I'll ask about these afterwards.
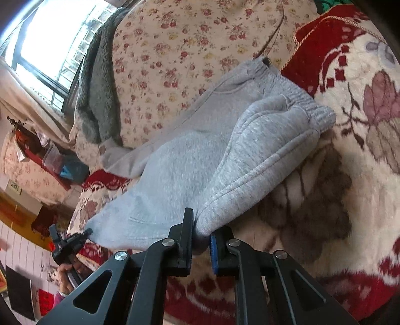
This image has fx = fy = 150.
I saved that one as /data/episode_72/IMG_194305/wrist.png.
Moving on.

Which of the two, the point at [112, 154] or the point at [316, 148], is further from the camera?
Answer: The point at [112, 154]
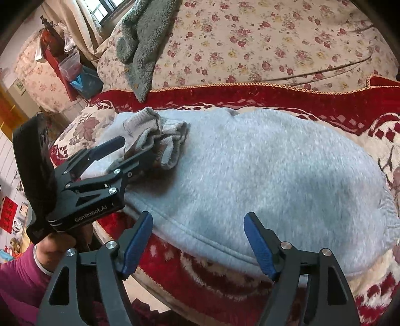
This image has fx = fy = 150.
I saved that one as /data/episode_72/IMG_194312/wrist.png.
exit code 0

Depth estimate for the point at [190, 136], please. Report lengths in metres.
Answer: Approximately 0.236 meters
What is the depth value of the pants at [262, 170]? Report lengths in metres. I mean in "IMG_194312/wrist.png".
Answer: Approximately 0.157 meters
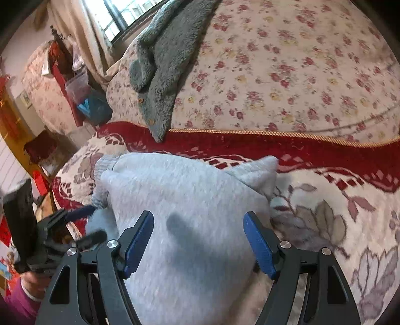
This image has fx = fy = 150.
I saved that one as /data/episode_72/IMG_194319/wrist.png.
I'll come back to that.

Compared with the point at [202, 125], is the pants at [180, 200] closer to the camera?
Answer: Yes
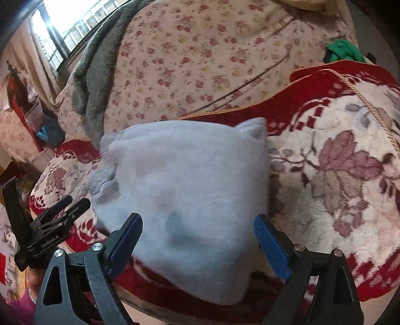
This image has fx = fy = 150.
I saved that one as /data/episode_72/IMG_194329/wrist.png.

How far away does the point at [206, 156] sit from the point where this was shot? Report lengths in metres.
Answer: Approximately 0.161 meters
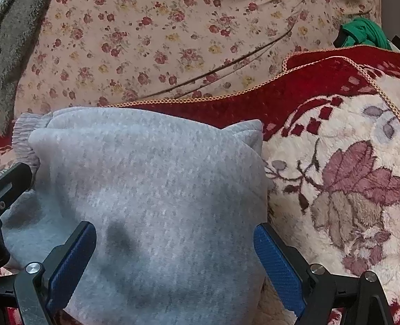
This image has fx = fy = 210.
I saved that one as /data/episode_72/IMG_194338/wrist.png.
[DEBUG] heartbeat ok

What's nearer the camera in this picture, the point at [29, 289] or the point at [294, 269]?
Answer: The point at [29, 289]
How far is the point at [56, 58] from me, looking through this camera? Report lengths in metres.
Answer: Approximately 0.419 meters
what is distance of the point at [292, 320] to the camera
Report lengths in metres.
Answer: Approximately 0.159 meters
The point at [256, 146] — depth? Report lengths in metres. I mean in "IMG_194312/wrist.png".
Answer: Approximately 0.173 meters
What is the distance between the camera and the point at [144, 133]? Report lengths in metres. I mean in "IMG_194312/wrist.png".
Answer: Approximately 0.210 meters
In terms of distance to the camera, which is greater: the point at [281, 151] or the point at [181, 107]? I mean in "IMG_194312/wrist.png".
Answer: The point at [181, 107]
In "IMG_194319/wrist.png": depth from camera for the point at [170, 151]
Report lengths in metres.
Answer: Approximately 0.517 meters
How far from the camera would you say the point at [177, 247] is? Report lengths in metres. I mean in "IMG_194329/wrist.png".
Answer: Approximately 0.126 meters
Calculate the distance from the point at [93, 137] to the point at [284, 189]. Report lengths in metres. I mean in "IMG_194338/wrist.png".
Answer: Approximately 0.248 meters
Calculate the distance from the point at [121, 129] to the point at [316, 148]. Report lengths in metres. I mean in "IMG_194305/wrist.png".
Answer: Approximately 0.678 meters
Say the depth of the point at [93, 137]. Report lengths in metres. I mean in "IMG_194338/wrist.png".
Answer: Approximately 0.149 meters
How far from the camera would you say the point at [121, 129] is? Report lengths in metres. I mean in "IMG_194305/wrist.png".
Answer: Approximately 0.597 meters
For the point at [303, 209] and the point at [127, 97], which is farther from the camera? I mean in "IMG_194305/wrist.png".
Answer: The point at [127, 97]
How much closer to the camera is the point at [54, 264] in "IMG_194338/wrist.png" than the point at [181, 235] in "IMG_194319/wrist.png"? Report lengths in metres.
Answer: 0.071 meters
